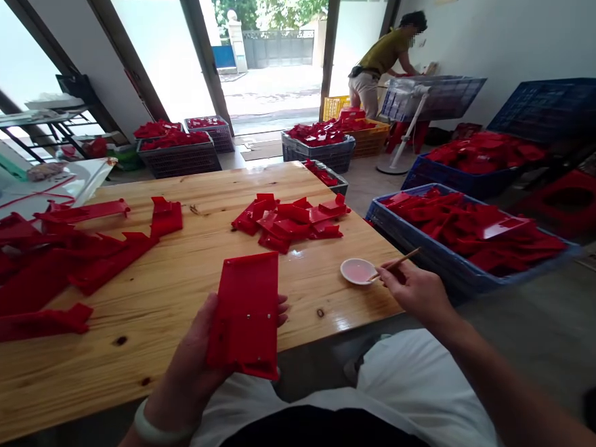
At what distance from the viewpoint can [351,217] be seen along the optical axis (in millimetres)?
588

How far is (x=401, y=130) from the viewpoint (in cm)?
217.1

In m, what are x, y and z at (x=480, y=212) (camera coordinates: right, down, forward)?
(0.819, -0.066, 1.011)

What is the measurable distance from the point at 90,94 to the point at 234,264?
295.8 centimetres

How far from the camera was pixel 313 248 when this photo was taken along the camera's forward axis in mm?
507

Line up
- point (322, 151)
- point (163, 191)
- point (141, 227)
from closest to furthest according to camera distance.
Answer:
point (141, 227) → point (163, 191) → point (322, 151)

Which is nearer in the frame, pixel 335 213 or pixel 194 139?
pixel 335 213

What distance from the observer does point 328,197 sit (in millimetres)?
650

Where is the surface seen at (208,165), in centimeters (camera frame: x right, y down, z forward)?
(-92.6, -79.3, 209.4)

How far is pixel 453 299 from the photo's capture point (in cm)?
104.6

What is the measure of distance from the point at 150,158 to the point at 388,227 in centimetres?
197.2

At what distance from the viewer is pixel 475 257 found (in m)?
0.869

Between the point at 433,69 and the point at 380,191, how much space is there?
2127mm

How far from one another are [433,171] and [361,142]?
2.917ft

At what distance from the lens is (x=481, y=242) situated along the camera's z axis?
2.911ft

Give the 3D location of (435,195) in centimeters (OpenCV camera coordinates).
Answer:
(76.4, -21.3, 123.3)

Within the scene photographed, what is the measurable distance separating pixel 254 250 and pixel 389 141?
2727 millimetres

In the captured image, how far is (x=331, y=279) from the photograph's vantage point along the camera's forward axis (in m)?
0.435

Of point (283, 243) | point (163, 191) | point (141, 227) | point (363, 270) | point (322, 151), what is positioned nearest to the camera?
point (363, 270)

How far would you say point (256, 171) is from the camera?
2.601 ft

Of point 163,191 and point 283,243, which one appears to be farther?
point 163,191

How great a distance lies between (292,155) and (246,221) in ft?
5.907
